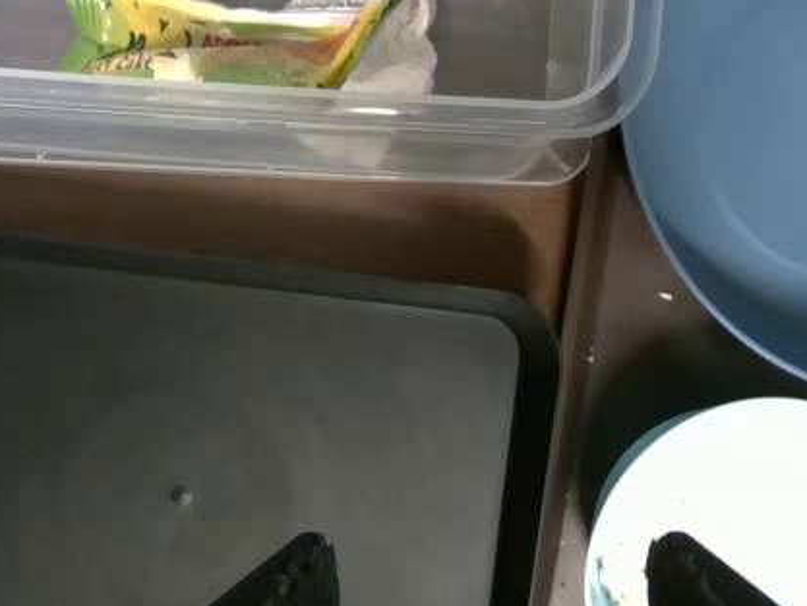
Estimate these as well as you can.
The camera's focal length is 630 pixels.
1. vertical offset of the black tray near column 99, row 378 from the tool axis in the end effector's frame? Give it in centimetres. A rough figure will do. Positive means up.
-4
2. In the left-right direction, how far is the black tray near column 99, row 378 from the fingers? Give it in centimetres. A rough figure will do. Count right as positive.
-15
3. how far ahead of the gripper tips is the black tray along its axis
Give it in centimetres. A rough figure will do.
14
